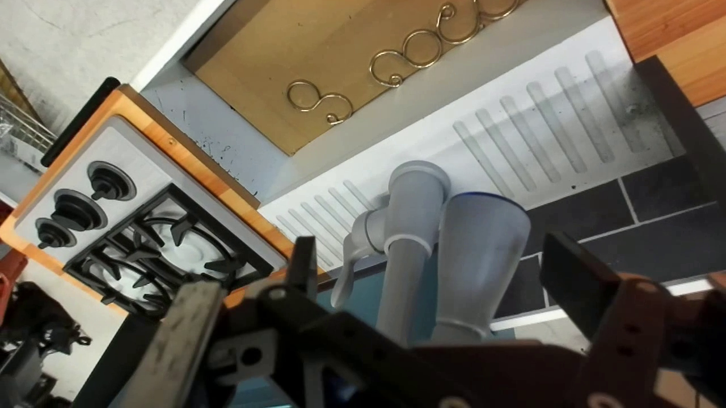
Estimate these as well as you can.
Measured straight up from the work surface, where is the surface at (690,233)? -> 2.7 inches.
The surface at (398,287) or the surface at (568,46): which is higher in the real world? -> The surface at (398,287).
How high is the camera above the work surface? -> 11.1 inches.
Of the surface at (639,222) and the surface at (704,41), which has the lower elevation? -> The surface at (704,41).
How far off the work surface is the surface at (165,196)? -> 1.3 inches.
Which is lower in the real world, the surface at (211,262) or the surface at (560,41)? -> The surface at (560,41).
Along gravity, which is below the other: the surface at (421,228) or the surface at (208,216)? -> The surface at (208,216).
